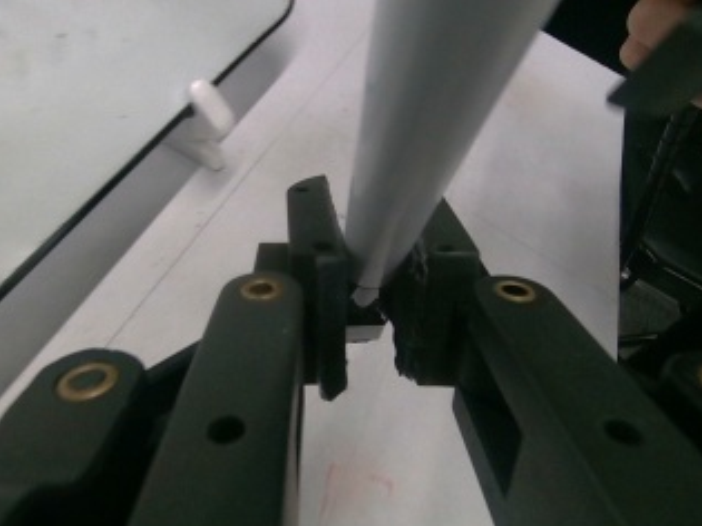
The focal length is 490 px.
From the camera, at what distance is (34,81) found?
5.47 inches

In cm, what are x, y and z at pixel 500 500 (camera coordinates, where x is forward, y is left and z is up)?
(7.2, -2.2, -3.5)

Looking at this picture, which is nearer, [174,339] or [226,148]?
[174,339]

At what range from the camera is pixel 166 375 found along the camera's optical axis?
73 millimetres

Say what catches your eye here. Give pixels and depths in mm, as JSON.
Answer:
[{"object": "white marker", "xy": [435, 121], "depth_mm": 53}]

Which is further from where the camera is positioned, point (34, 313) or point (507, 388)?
point (34, 313)

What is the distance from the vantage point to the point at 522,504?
0.07 metres

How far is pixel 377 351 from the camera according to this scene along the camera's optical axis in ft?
0.65

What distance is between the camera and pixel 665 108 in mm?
107

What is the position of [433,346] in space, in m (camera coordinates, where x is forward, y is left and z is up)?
(0.092, -0.015, -0.016)

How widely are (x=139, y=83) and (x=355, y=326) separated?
12.6 centimetres

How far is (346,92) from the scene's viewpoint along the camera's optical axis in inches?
11.01

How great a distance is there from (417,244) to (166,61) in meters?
0.14

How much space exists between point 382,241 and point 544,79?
35.7 cm

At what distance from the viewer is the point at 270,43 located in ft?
0.91

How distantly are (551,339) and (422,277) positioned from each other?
0.03 metres

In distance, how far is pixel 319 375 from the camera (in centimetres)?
9.2

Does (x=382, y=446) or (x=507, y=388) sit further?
(x=382, y=446)
